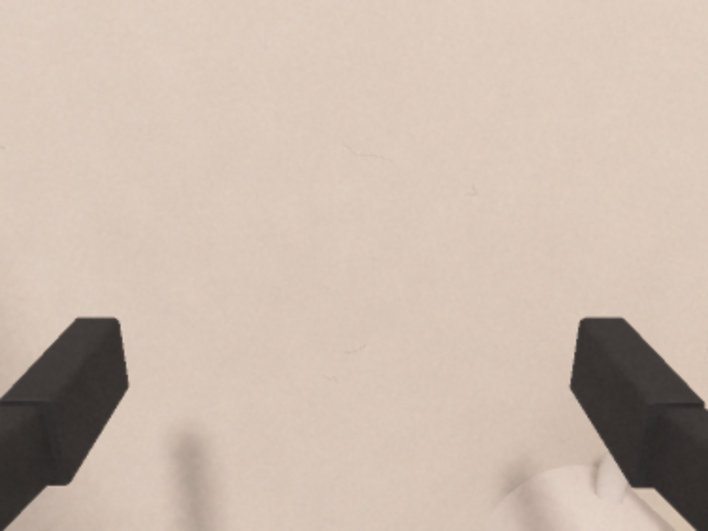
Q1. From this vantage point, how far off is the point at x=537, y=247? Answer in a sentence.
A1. The distance from the camera to the point at x=537, y=247 is 8.2 in.

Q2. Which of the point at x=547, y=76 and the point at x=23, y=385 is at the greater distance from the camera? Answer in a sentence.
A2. Of the two, the point at x=547, y=76 and the point at x=23, y=385, the farther is the point at x=547, y=76.

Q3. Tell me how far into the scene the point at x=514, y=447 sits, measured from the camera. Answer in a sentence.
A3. Measured from the camera, the point at x=514, y=447 is 9.0 in away.

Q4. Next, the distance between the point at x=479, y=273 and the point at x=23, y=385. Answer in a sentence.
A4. The 3D distance between the point at x=479, y=273 and the point at x=23, y=385 comes to 5.6 in.

